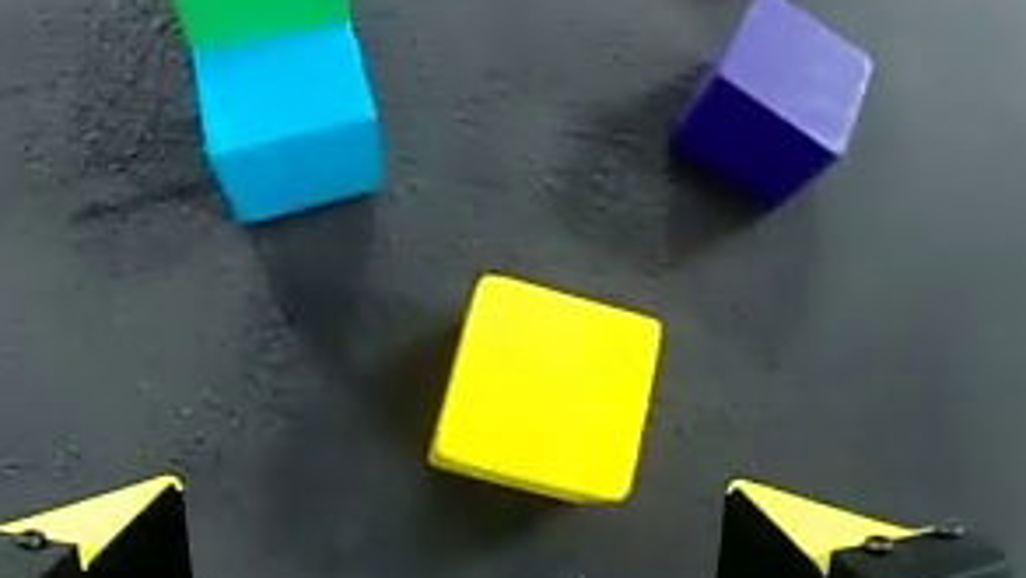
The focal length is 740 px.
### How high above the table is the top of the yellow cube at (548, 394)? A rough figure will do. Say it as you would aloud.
three centimetres

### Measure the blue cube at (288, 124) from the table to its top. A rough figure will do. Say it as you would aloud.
three centimetres

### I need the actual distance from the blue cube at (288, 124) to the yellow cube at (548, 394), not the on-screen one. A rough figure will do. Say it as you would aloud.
six centimetres

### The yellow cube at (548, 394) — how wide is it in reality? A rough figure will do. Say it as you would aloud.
three centimetres

